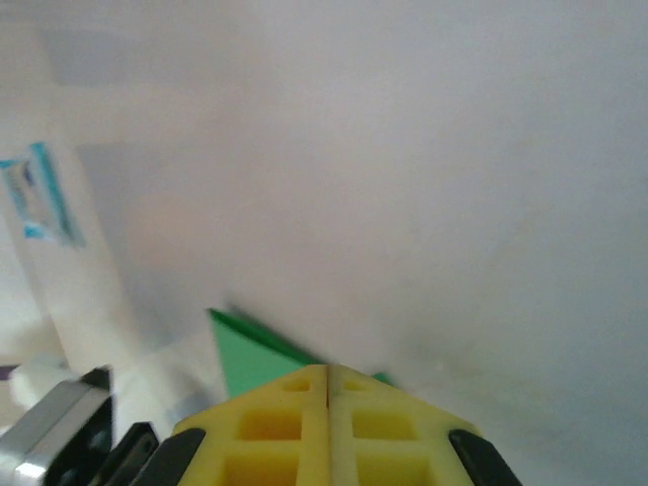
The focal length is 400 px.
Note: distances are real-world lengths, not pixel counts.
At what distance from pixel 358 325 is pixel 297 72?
0.222 ft

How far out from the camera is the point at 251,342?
13.8 cm

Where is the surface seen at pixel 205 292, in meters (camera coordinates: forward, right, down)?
(0.176, -0.052, 0.022)

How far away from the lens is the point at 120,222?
236 mm

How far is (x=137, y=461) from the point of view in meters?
0.218

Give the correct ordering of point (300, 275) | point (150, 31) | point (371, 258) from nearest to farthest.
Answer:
point (371, 258)
point (300, 275)
point (150, 31)

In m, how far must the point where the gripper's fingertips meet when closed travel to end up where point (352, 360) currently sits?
0.022

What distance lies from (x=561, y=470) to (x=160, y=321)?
214mm

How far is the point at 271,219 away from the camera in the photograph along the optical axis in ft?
0.405

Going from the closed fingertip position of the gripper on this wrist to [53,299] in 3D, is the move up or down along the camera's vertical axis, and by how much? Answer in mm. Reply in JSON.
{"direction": "down", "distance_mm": 49}

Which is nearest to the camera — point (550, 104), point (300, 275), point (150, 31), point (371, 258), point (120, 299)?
point (550, 104)

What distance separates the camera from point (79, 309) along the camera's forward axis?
17.14 inches

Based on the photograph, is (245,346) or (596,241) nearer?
(596,241)

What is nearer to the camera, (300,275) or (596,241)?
(596,241)

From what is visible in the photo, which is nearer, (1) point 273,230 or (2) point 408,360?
(2) point 408,360

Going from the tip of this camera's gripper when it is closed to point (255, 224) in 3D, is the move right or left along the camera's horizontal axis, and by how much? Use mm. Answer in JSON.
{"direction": "left", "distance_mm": 23}

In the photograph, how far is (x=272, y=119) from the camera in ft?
0.361

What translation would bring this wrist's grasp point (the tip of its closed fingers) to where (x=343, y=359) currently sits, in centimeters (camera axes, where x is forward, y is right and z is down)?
(2.4, 0.5, 0.1)

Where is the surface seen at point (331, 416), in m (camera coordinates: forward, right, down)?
(0.068, 0.002, 0.030)

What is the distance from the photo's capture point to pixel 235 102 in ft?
0.394

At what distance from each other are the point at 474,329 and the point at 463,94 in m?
0.047

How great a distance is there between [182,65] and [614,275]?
0.136 metres

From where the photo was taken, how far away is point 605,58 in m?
0.055

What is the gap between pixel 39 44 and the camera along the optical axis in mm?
251

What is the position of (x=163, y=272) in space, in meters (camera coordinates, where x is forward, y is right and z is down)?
(0.207, -0.083, 0.016)

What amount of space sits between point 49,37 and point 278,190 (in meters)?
0.217
